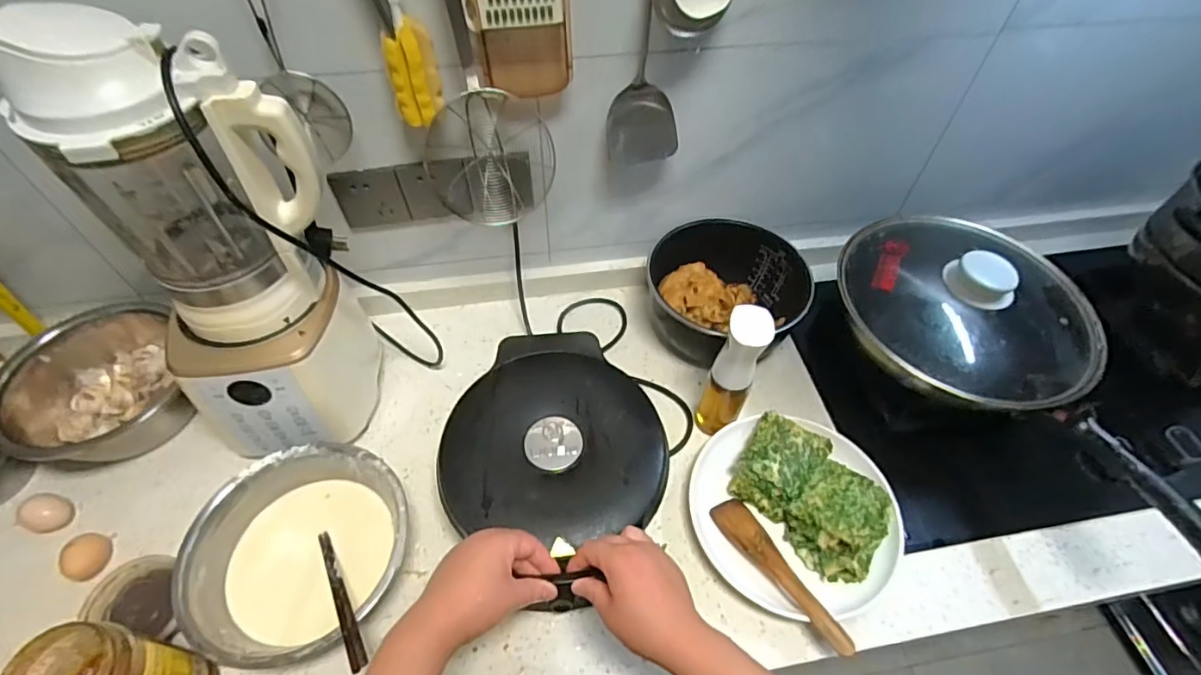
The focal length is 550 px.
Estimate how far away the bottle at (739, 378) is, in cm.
69.2
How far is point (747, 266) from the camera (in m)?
0.790
